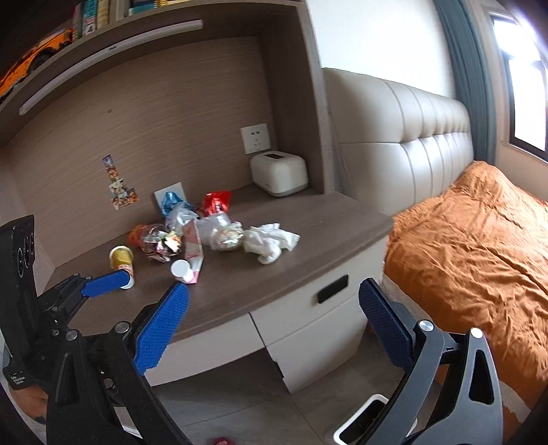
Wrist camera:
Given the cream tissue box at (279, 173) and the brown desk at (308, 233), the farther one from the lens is the cream tissue box.
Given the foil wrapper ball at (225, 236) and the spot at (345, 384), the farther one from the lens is the spot at (345, 384).
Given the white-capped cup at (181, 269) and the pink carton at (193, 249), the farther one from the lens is the pink carton.
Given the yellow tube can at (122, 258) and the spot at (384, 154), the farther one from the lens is the spot at (384, 154).
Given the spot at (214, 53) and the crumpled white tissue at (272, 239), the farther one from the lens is the spot at (214, 53).
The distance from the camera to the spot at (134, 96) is 39.2 centimeters.
